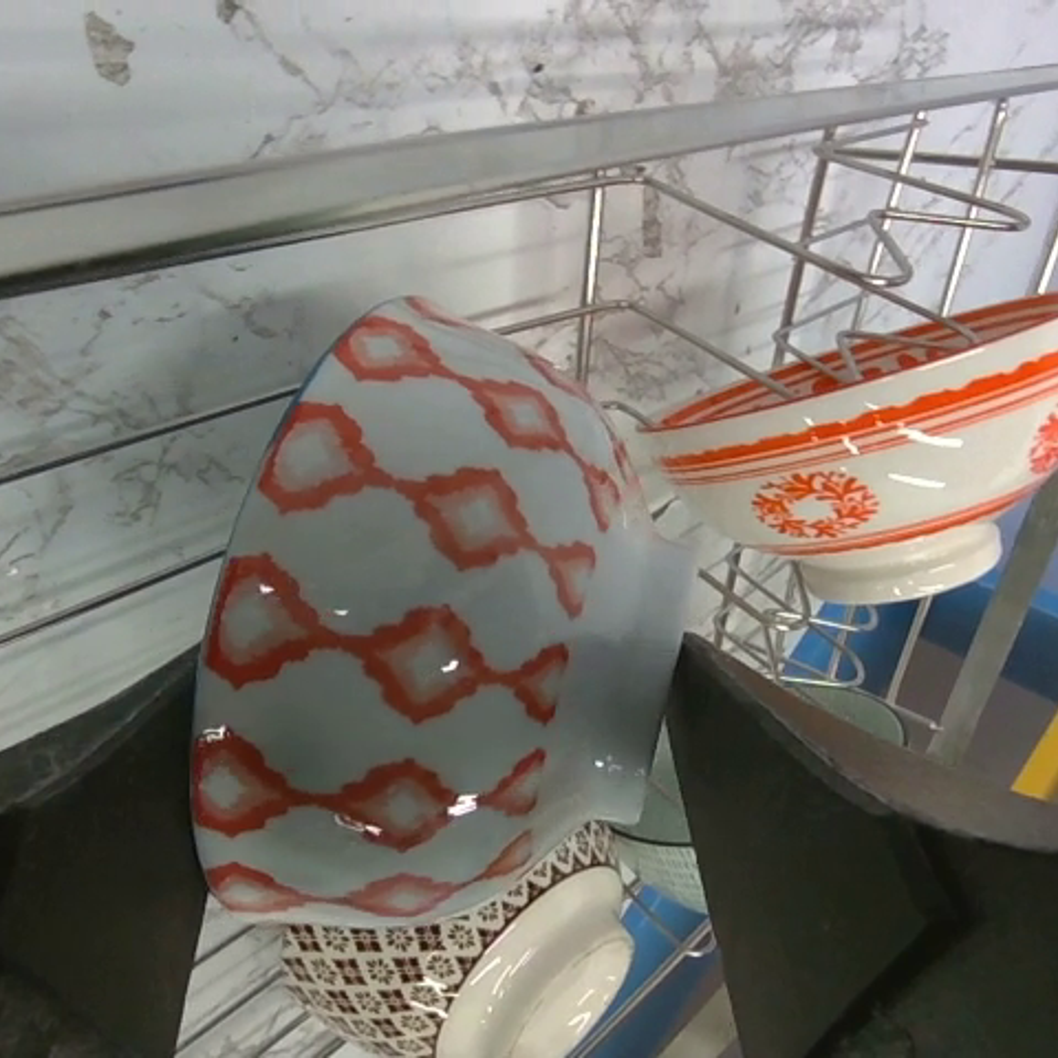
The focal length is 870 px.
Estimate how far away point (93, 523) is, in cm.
18.3
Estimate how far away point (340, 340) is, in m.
0.126
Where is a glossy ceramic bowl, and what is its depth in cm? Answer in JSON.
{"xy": [880, 479], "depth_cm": 18.3}
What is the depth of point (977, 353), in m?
0.169
